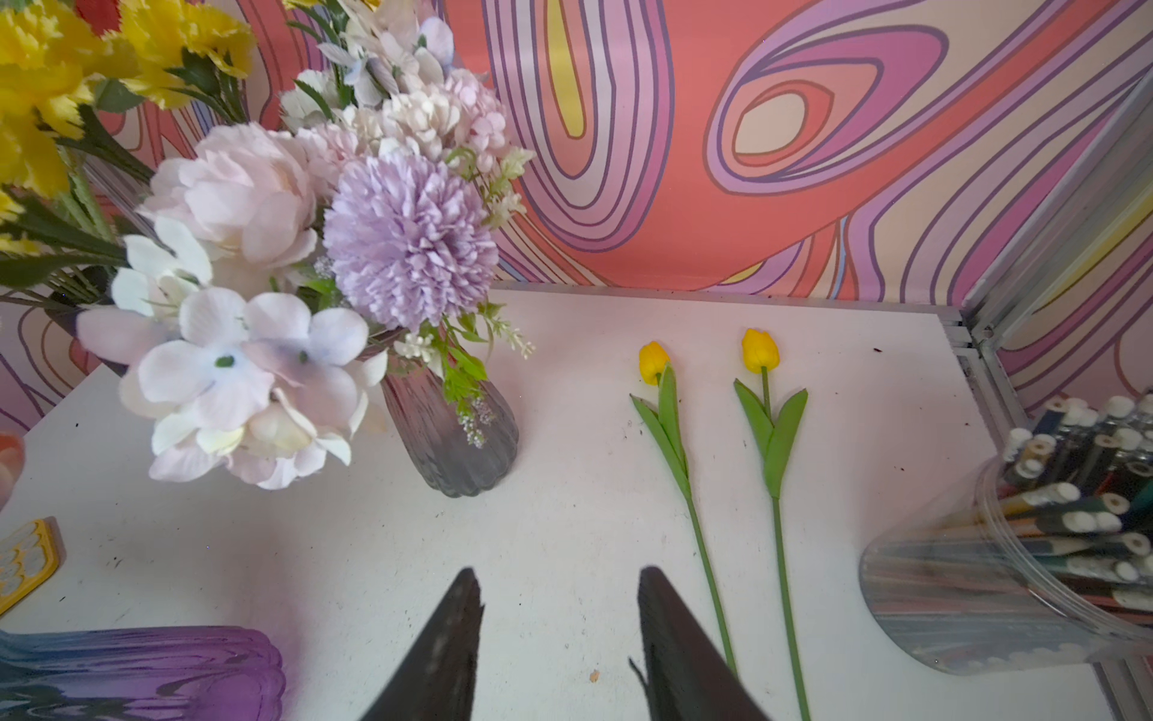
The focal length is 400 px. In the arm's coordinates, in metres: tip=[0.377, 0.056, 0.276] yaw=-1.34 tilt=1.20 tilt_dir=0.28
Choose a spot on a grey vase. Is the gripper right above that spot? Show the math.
Grey vase: at (462, 469)
Going straight down, the gripper lands at: (598, 696)
Gap right in the image ≈ -0.110 m
Gap up in the image ≈ 0.145 m
Image right, in the arm's axes = (cos(yaw), sin(yaw)) = (cos(-1.34), sin(-1.34)) = (0.229, -0.973)
Image up, in the arm's axes = (-sin(yaw), cos(yaw)) = (0.973, 0.229)
Move = gap right × image right + gap up × image up = -0.110 × (0.229, -0.973) + 0.145 × (0.973, 0.229) = (0.116, 0.140) m
Target = tip + move = (0.377, 0.056) + (0.116, 0.140) = (0.493, 0.196) m
Length of the move = √(0.116² + 0.140²) = 0.182 m
Lined up (within 0.02 m)? 0.182 ≥ 0.02, so no
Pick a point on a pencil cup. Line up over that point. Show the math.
Pencil cup: at (962, 596)
Going straight down, the gripper lands at: (598, 696)
Gap right in the image ≈ 0.206 m
Gap up in the image ≈ 0.035 m
Image right, in the arm's axes = (cos(yaw), sin(yaw)) = (cos(-1.34), sin(-1.34)) = (0.229, -0.973)
Image up, in the arm's axes = (-sin(yaw), cos(yaw)) = (0.973, 0.229)
Move = gap right × image right + gap up × image up = 0.206 × (0.229, -0.973) + 0.035 × (0.973, 0.229) = (0.081, -0.192) m
Target = tip + move = (0.377, 0.056) + (0.081, -0.192) = (0.458, -0.136) m
Length of the move = √(0.081² + (-0.192)²) = 0.208 m
Already lined up (within 0.02 m)? 0.208 ≥ 0.02, so no
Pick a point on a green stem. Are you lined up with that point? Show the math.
Green stem: at (786, 604)
Going straight down, the gripper lands at: (598, 696)
Gap right in the image ≈ 0.147 m
Gap up in the image ≈ 0.052 m
Image right, in the arm's axes = (cos(yaw), sin(yaw)) = (cos(-1.34), sin(-1.34)) = (0.229, -0.973)
Image up, in the arm's axes = (-sin(yaw), cos(yaw)) = (0.973, 0.229)
Move = gap right × image right + gap up × image up = 0.147 × (0.229, -0.973) + 0.052 × (0.973, 0.229) = (0.084, -0.131) m
Target = tip + move = (0.377, 0.056) + (0.084, -0.131) = (0.461, -0.075) m
Length of the move = √(0.084² + (-0.131)²) = 0.156 m
Lined up (within 0.02 m)? 0.156 ≥ 0.02, so no
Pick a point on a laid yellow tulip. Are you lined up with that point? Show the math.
Laid yellow tulip: at (654, 358)
Going straight down, the gripper lands at: (598, 696)
Gap right in the image ≈ 0.078 m
Gap up in the image ≈ 0.270 m
Image right, in the arm's axes = (cos(yaw), sin(yaw)) = (cos(-1.34), sin(-1.34)) = (0.229, -0.973)
Image up, in the arm's axes = (-sin(yaw), cos(yaw)) = (0.973, 0.229)
Move = gap right × image right + gap up × image up = 0.078 × (0.229, -0.973) + 0.270 × (0.973, 0.229) = (0.281, -0.014) m
Target = tip + move = (0.377, 0.056) + (0.281, -0.014) = (0.658, 0.042) m
Length of the move = √(0.281² + (-0.014)²) = 0.281 m
Lined up (within 0.02 m)? 0.281 ≥ 0.02, so no
